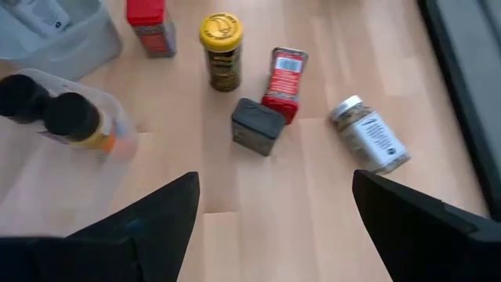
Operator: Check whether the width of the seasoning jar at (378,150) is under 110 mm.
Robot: Yes.
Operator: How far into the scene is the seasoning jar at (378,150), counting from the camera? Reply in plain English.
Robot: 318 mm.
